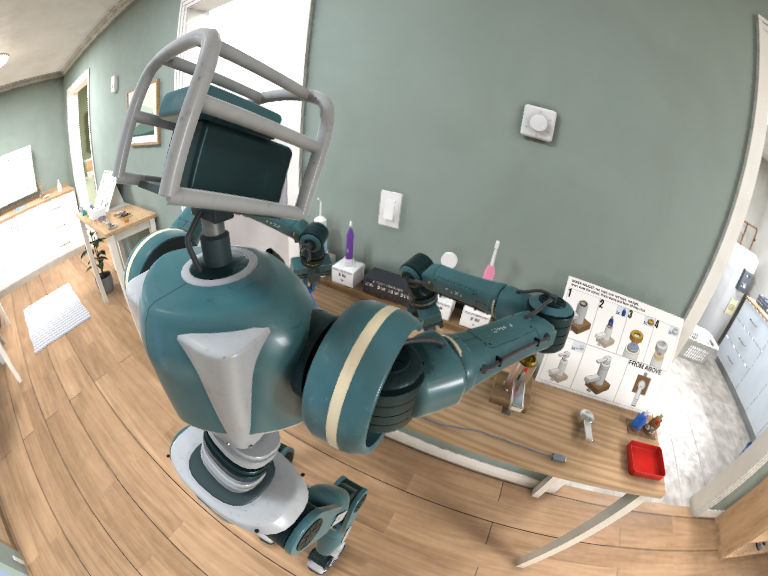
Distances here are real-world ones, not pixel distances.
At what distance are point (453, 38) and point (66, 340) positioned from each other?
3098mm

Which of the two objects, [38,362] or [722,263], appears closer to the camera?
[722,263]

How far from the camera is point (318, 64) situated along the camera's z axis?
0.825m

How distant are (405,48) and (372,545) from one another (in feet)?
5.826

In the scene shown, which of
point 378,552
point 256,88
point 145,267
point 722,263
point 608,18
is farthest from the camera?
point 256,88

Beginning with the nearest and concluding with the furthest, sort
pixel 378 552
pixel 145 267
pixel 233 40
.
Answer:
pixel 145 267, pixel 378 552, pixel 233 40

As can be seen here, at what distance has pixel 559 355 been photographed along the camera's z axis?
0.757 metres

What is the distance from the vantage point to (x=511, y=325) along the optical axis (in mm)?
424

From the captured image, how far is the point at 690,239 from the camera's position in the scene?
578mm

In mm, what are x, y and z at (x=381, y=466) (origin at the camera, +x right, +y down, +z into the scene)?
(-12, 863, 1360)

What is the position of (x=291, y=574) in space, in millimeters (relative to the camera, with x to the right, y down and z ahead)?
(-367, 1138, 848)

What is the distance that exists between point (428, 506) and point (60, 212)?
466.9 cm

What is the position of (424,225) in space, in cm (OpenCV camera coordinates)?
(12.3, -19.0, 94.1)

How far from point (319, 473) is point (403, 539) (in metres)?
0.498

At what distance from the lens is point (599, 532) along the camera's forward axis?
0.977m

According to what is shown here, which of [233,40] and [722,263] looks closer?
[722,263]

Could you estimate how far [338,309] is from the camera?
3.217 ft

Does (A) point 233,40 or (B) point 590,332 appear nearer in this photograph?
(B) point 590,332

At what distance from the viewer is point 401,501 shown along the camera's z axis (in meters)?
1.206

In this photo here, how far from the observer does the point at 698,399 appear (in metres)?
1.681

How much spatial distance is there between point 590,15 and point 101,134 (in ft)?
10.472

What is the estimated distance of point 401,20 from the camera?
0.666 metres

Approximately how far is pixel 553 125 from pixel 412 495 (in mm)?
1517
